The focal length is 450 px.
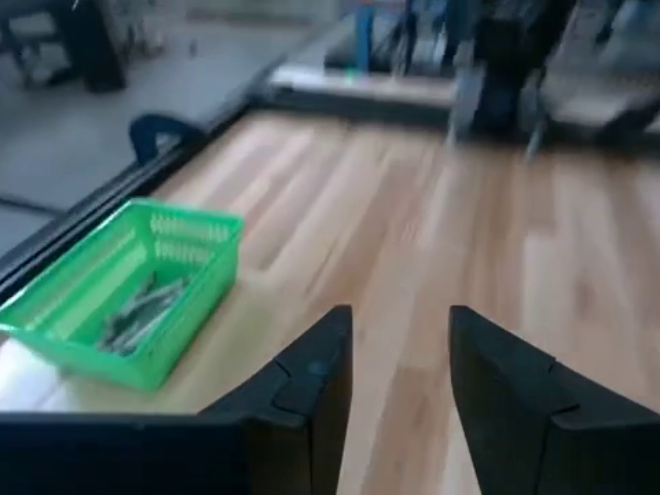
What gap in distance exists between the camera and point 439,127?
0.617 metres

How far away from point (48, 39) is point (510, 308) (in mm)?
4178

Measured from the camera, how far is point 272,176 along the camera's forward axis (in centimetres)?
54.1

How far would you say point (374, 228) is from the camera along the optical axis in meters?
0.451

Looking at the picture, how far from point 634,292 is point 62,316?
1.516 feet

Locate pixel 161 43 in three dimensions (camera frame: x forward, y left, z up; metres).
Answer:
(4.088, 1.493, 1.821)

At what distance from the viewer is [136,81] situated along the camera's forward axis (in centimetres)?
336.1

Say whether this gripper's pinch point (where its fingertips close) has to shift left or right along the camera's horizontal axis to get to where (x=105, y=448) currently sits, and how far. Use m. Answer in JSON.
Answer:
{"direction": "left", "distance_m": 0.036}

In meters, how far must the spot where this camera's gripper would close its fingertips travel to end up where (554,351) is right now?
0.268

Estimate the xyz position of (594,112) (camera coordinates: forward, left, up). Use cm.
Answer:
(61.3, -38.2, 19.6)

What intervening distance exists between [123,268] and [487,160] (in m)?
0.429

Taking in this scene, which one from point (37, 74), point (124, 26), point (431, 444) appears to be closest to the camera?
point (431, 444)

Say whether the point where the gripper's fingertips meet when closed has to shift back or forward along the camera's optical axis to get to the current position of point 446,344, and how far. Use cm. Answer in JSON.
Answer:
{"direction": "forward", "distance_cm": 22.5}

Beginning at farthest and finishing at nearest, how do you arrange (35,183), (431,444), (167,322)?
(35,183)
(167,322)
(431,444)

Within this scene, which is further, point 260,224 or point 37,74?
point 37,74

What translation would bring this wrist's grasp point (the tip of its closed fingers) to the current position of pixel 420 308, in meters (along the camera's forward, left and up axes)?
(0.256, -0.056, -0.031)

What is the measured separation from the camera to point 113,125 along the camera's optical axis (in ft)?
9.179

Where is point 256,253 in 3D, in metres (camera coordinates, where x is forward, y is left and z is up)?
(0.430, 0.069, -0.006)

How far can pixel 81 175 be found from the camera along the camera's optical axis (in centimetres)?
232.8

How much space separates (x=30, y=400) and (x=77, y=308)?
0.070m

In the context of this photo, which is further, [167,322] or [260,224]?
[260,224]

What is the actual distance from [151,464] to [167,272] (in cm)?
39.4

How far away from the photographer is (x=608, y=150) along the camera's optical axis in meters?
0.556

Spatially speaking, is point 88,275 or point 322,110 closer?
point 88,275

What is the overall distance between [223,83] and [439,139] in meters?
3.010

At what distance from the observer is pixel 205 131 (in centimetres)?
60.6

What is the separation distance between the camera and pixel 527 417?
0.063 meters
